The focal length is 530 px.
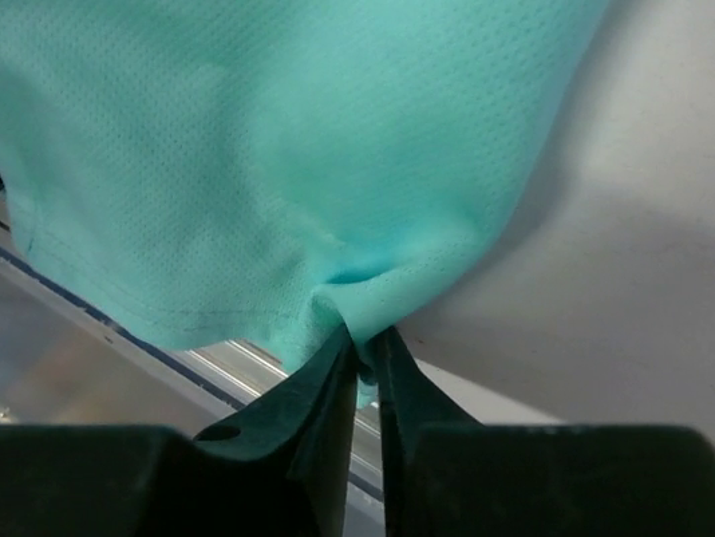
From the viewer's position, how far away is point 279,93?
0.366 feet

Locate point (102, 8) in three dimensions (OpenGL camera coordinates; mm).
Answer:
(-54, 55, -113)

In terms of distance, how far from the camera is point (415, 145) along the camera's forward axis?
9.9cm

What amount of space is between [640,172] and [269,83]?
7.4cm

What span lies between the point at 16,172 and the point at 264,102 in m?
0.093

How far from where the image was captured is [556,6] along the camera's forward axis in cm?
7.3

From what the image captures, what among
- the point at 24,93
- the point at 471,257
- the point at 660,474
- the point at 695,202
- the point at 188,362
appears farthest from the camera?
the point at 188,362

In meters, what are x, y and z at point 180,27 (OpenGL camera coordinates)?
(-0.036, 0.050, -0.110)

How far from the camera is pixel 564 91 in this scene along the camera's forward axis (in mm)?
83

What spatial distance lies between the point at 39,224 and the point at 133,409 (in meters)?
0.200

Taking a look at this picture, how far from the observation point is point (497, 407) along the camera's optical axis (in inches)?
5.67

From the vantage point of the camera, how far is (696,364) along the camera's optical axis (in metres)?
0.101

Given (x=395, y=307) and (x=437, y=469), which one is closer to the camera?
(x=437, y=469)

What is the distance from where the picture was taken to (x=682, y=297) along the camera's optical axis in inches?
3.69

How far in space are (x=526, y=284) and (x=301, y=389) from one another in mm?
52

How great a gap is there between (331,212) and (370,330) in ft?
0.105

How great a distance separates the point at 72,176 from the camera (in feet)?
0.474

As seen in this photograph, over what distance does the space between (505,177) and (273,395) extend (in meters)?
0.057

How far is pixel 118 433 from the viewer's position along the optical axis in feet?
0.123

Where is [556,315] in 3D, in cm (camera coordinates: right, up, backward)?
(4.3, -1.0, -11.3)

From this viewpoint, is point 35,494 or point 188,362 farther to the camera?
point 188,362

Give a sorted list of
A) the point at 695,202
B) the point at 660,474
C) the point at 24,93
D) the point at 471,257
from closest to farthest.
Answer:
the point at 660,474 → the point at 695,202 → the point at 471,257 → the point at 24,93
